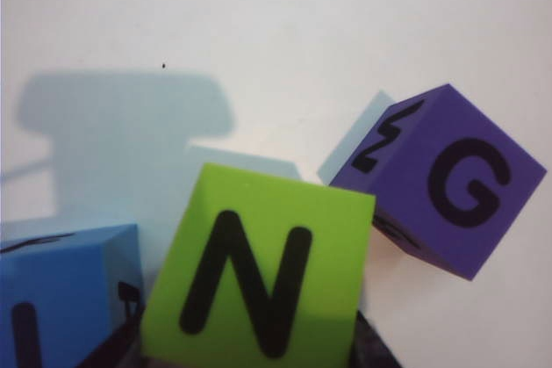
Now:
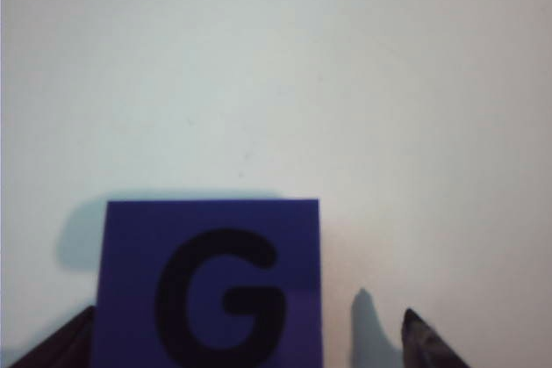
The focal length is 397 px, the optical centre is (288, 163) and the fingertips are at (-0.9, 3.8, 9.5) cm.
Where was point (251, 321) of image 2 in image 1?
[477, 203]
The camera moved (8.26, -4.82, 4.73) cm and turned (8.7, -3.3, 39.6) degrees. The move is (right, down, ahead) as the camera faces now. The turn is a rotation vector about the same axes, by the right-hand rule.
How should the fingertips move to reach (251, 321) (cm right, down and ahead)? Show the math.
Same point in image 1: (477, 203)
Lens distortion: small
Corrected for the turn = (477, 203) rotated by (-8.7, 3.3, -39.6) degrees = (506, 119)
Shift in x = 506 − 251 = 255 px
Pixels from centre = 506 − 288 = 218 px
Depth = (focal length × move right − pixels from centre × move ahead) ÷ shift = (397 × 8.26 − 218 × 4.73) ÷ 255 = (3279.22 − 1031.14) ÷ 255 = 2248.08 ÷ 255 = 8.8 cm
Right of the camera = (x − centre x) × depth ÷ focal length = (251 − 288) × 8.8 ÷ 397 = -0.8 cm
Down from the camera = (y − centre y) × depth ÷ focal length = (321 − 163) × 8.8 ÷ 397 = 3.5 cm
From the fingertips = (right, down, depth) − fingertips = (-0.8, 3.5, 8.8) − (-0.9, 3.8, 9.5) = (0.1, -0.3, -0.7) cm
Is that point where the fingertips would close? yes
